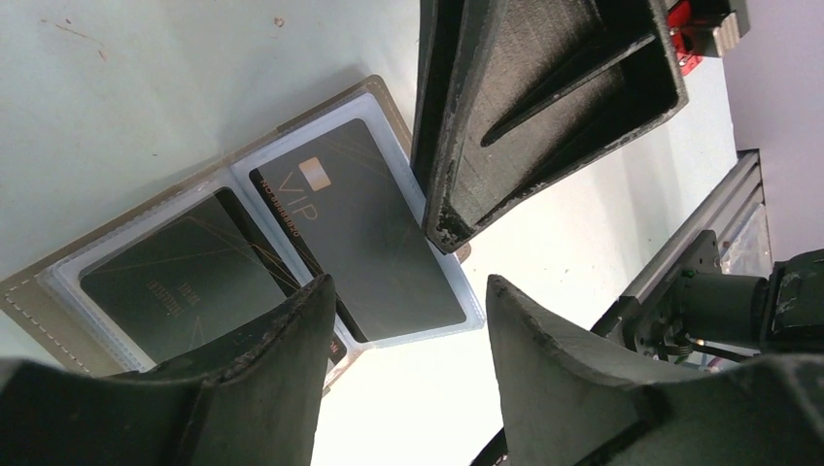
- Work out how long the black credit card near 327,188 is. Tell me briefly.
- It comes to about 8.1 centimeters.
